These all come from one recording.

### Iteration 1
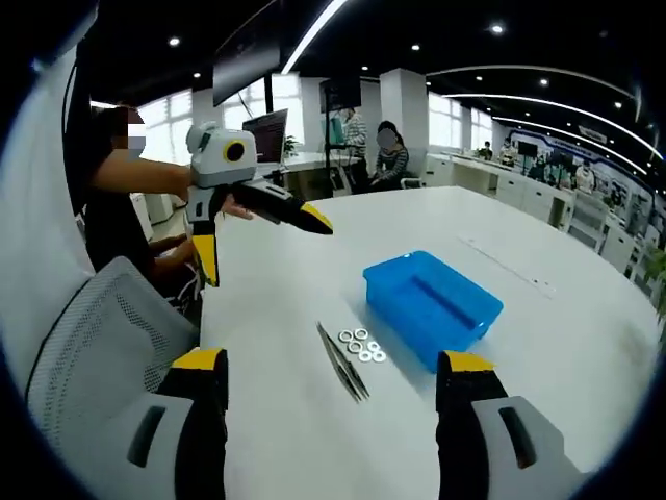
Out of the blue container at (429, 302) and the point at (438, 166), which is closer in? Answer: the blue container at (429, 302)
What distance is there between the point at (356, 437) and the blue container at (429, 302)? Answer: around 22.1 cm
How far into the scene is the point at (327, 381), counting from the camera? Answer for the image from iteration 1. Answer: around 20.8 cm
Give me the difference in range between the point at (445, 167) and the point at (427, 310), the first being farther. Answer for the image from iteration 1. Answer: around 242.0 cm

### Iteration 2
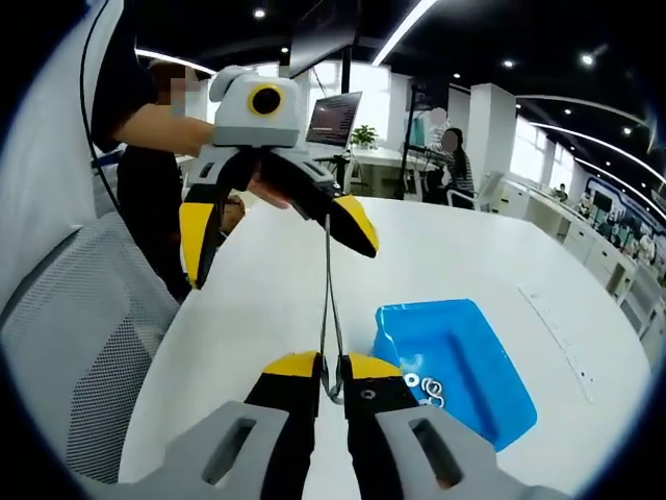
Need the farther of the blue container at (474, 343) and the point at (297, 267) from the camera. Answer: the point at (297, 267)
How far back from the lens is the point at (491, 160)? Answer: around 296.4 cm
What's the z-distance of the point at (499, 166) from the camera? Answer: around 301.6 cm
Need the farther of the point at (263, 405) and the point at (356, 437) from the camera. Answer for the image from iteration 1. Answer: the point at (263, 405)
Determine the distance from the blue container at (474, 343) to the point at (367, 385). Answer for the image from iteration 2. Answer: around 19.0 cm
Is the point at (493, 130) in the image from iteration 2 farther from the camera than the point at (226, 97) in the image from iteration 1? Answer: yes
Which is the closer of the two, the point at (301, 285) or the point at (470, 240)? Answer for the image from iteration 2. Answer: the point at (301, 285)
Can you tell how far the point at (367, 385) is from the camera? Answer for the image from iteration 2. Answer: around 7.4 cm
